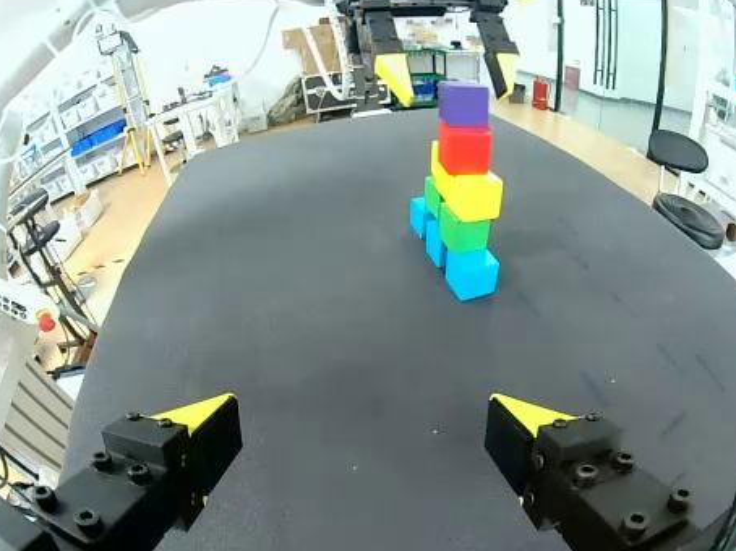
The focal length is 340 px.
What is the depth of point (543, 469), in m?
0.063
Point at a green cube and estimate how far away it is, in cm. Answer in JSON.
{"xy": [464, 235], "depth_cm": 24.0}
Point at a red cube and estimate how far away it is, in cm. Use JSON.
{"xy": [464, 145], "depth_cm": 21.1}
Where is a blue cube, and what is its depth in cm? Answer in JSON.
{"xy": [470, 274], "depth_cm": 24.4}
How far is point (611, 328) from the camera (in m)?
0.217
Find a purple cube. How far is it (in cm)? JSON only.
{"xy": [464, 101], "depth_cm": 20.1}
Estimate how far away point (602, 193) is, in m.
0.383
